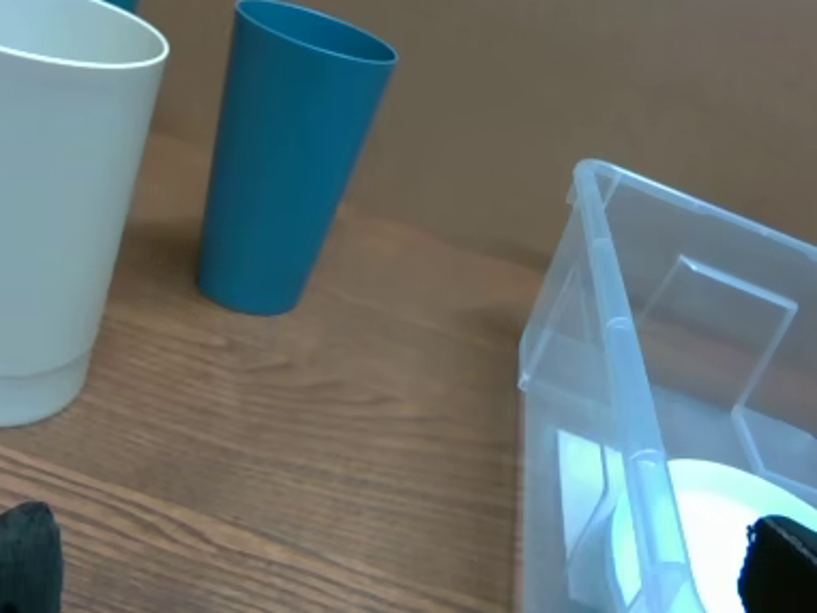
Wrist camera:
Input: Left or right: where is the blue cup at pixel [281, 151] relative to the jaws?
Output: left
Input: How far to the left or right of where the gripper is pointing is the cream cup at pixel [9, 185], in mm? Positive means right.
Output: -130
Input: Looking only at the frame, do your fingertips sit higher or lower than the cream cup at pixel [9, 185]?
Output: lower
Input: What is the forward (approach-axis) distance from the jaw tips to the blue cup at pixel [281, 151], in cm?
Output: 29
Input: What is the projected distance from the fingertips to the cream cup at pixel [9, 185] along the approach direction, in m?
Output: 0.15
